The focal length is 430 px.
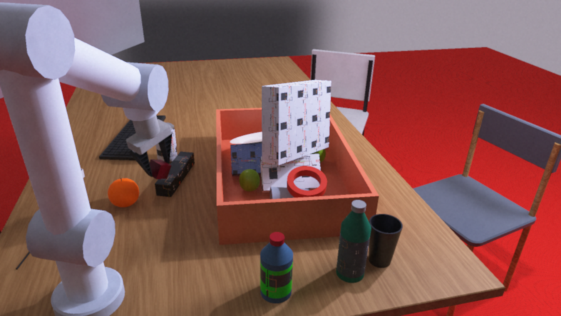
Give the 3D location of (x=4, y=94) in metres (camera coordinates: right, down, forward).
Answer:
(-0.419, -0.096, 0.645)

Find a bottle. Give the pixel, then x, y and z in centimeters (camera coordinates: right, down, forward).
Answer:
[276,269], at (-0.8, 22.6, 86.0)

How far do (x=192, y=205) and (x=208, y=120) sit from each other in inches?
23.62

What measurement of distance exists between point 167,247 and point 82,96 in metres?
1.194

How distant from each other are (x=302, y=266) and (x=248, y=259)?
13.1 cm

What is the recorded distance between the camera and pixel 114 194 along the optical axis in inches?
45.48

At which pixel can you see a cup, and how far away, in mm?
(383,241), 958 mm

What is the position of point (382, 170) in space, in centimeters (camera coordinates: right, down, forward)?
(33.6, 4.2, 140.7)

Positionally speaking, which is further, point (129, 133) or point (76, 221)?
point (129, 133)

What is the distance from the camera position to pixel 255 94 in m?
2.015

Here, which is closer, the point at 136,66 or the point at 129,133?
the point at 136,66

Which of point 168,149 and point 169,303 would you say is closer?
point 169,303

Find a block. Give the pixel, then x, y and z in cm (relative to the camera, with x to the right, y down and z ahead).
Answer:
(159, 168), at (-32.1, 2.9, 113.3)

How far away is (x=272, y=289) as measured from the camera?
88.8cm

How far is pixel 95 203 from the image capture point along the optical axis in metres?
1.213

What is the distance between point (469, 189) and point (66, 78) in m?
1.911

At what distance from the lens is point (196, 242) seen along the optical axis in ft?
3.525

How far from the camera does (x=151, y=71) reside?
0.933 meters

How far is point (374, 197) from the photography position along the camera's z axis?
1.060 meters

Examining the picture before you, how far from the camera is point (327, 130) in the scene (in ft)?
4.428
